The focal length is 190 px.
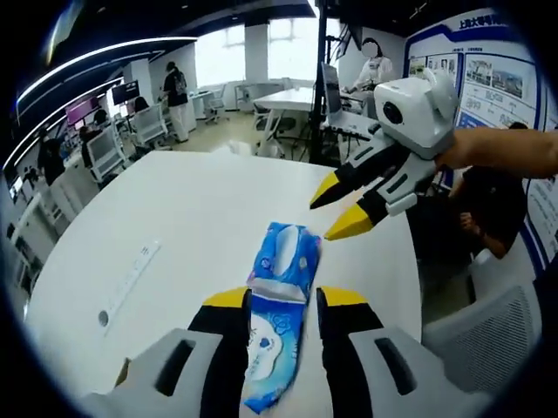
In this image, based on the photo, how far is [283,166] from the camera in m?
0.60

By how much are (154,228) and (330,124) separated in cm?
66.9

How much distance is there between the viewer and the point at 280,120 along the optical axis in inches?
85.42

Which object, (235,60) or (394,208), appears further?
(235,60)

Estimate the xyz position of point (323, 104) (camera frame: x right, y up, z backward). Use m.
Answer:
(0.163, 0.452, -0.713)

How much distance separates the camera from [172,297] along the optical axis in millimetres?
267

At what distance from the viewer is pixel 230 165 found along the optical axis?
62.1cm

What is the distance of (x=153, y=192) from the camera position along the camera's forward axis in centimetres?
50.6

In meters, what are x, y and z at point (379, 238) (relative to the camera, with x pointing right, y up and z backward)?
(0.213, -0.069, -0.379)

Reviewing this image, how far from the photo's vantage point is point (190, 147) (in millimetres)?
2836

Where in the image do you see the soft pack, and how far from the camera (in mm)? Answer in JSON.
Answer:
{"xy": [281, 306], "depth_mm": 243}

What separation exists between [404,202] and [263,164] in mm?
531

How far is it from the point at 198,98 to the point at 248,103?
130.5 centimetres

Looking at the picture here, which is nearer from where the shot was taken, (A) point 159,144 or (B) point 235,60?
(A) point 159,144

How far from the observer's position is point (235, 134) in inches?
123.90

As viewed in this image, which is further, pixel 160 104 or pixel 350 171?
pixel 160 104

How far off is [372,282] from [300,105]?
185.8cm

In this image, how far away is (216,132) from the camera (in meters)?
3.29
